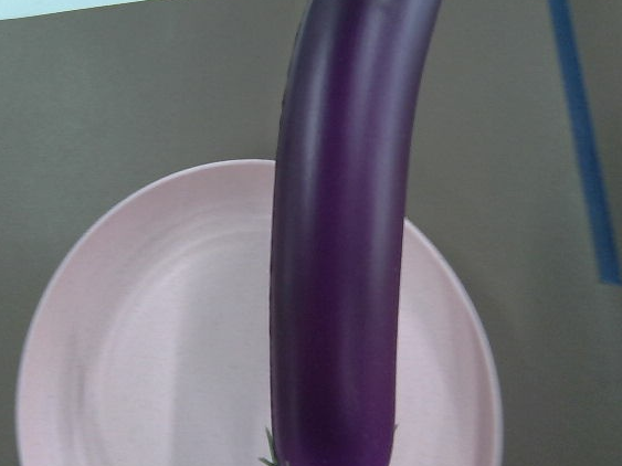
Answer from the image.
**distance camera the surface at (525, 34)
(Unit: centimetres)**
29.2 cm.

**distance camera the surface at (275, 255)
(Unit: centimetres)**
14.0 cm.

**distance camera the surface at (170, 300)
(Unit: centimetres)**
27.7 cm.

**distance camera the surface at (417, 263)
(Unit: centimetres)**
24.6 cm.

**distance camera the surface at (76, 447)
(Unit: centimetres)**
25.8 cm.

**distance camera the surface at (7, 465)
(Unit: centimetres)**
27.9 cm.

